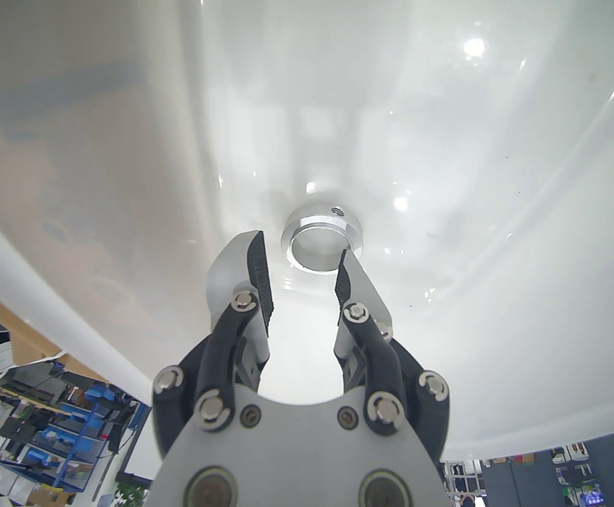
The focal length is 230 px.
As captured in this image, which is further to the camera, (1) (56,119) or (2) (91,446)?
(2) (91,446)

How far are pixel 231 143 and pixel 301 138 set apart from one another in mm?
36

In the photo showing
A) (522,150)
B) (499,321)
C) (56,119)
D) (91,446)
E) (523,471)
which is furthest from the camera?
(91,446)

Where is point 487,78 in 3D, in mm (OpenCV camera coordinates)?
(74, -70, 83)

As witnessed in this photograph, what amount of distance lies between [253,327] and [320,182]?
0.268 ft

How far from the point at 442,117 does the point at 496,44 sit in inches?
1.16

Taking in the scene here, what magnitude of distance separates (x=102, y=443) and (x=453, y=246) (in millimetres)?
5711

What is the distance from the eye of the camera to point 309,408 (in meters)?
0.060

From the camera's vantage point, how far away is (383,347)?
0.076m

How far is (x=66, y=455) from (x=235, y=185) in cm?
554.5

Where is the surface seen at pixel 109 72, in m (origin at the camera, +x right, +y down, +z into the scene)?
(-0.075, -0.072, 0.082)

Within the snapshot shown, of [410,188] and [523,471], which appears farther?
[523,471]

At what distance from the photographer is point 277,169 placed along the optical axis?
122 millimetres

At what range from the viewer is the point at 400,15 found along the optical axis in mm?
75

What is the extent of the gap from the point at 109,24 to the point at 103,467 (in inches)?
231.75

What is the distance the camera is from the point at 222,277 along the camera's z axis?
0.332 ft

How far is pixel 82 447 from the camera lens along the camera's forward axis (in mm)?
3292

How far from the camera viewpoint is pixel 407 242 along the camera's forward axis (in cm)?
14.4

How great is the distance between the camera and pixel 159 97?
0.347 ft

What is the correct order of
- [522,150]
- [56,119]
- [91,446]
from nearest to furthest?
[56,119] → [522,150] → [91,446]

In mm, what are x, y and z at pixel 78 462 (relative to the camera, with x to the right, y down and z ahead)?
(-3546, 3304, 3199)

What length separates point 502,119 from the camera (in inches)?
3.59

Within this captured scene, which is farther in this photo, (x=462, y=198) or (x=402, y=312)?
(x=402, y=312)
